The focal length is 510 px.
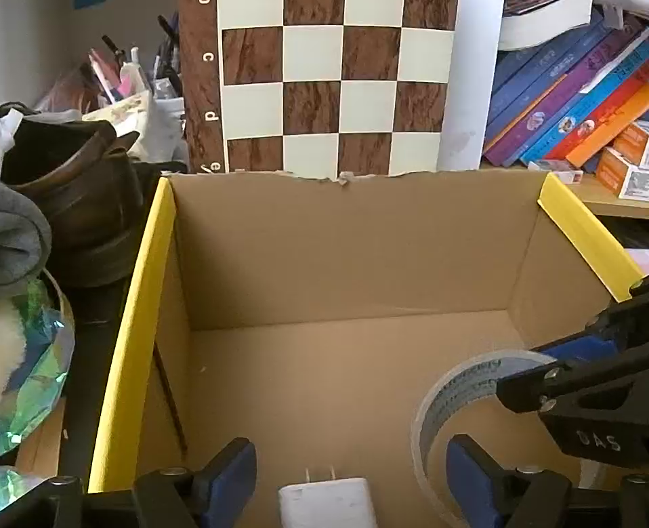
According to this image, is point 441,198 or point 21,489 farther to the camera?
point 441,198

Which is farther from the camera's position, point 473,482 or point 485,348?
point 485,348

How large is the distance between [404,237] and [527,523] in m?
0.251

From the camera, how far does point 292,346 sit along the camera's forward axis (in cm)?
33.1

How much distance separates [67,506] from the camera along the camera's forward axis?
0.252 feet

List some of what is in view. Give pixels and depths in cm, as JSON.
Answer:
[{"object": "brown shoe", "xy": [82, 190], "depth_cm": 26.7}, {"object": "book spines", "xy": [610, 95], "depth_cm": 46.4}, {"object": "chessboard", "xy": [336, 34], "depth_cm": 24.6}]

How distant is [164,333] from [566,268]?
231 mm

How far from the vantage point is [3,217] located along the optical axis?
0.204m

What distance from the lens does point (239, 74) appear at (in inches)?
9.86

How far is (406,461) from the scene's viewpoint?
0.860ft

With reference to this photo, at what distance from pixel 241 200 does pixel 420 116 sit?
0.112 metres

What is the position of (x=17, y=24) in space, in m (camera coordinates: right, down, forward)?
(-0.315, -0.256, 0.407)

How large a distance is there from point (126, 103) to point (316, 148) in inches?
11.44

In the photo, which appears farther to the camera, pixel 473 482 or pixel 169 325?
pixel 169 325

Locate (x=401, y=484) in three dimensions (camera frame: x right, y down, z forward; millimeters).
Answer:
(40, 117, 249)

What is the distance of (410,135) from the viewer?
28.5 centimetres

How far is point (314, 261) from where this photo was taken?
31.6cm

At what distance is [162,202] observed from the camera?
251mm
